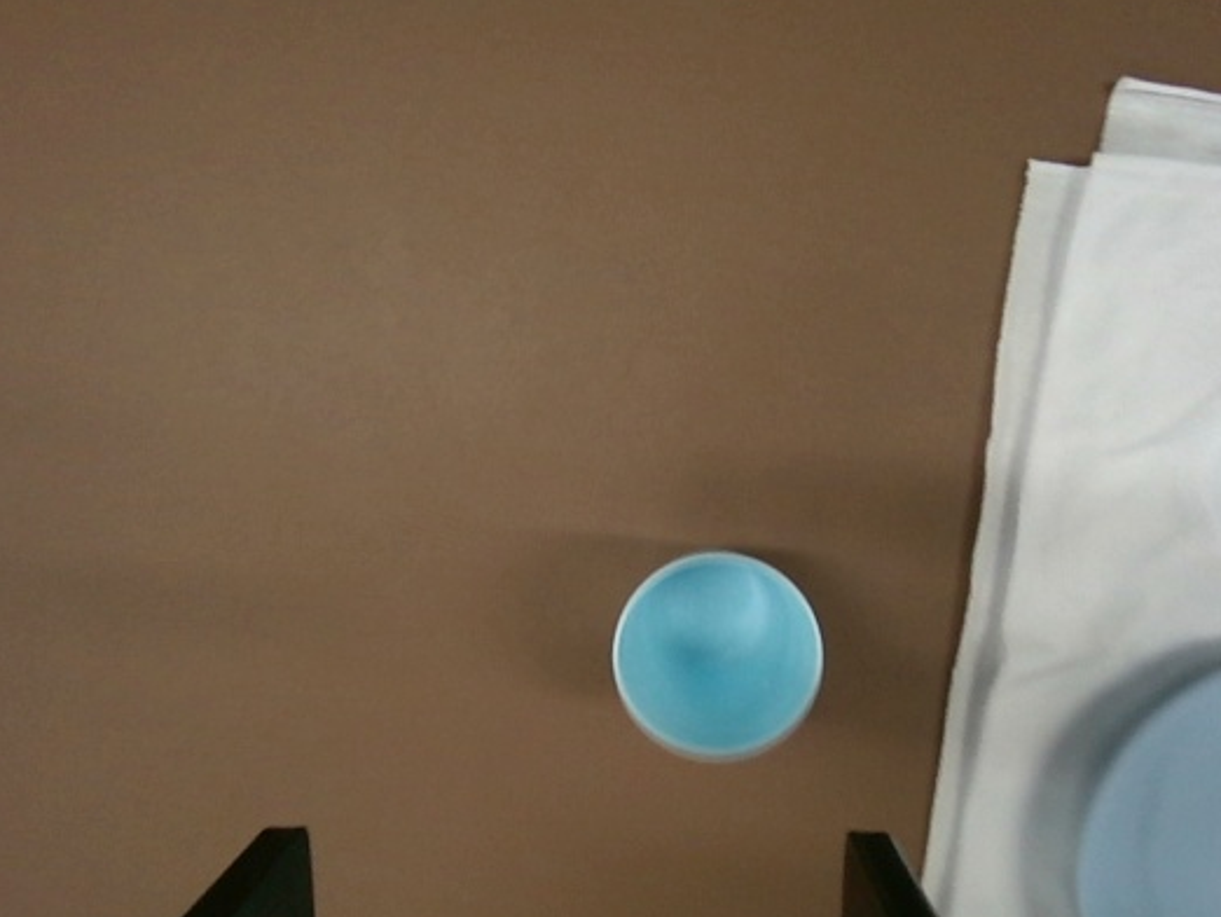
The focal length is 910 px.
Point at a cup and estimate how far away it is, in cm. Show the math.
Position in the image: (719, 656)
Edges: (670, 562), (764, 750)
Size in pixels = sqrt((764 - 670)**2 + (750 - 562)**2) = 210 px
Actual size ~ 8.8 cm
Distance = focal length * actual size / size in pixels = 910 * 8.8 / 210 = 38.1 cm
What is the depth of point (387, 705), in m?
0.423
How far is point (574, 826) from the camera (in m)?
0.425
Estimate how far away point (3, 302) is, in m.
0.409
